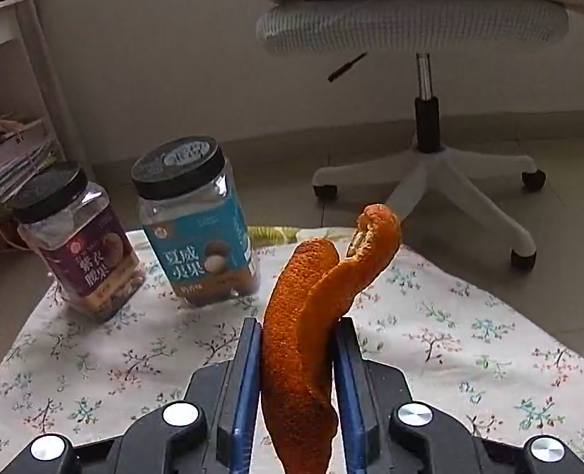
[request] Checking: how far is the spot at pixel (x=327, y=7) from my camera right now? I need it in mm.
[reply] approx. 552 mm
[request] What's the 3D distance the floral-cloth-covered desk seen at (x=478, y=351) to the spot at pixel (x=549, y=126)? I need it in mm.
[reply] approx. 1110 mm
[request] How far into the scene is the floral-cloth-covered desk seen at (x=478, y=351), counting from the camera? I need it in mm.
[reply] approx. 354 mm
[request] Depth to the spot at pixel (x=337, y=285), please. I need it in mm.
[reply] approx. 109 mm
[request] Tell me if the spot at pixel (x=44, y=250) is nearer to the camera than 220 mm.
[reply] no
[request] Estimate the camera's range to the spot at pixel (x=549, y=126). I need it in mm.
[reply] approx. 1152 mm
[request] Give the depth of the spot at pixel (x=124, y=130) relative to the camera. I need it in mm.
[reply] approx. 1334 mm
